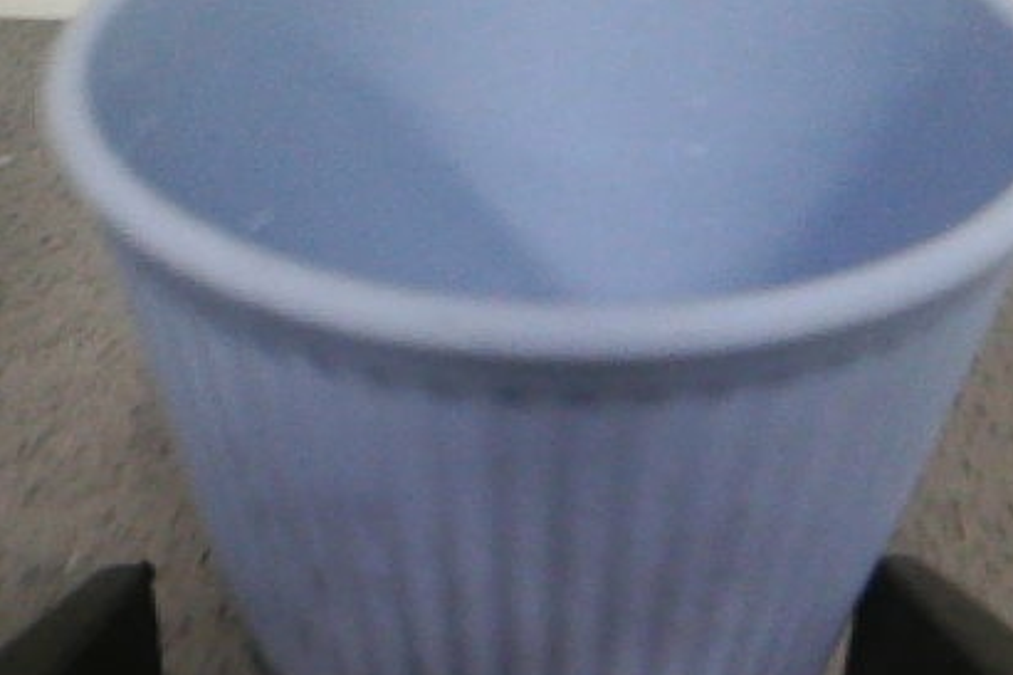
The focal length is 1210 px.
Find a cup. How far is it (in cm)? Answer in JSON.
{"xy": [569, 221], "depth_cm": 14.9}
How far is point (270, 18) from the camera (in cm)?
12.1
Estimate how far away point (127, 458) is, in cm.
21.5
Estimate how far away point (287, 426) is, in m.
0.081
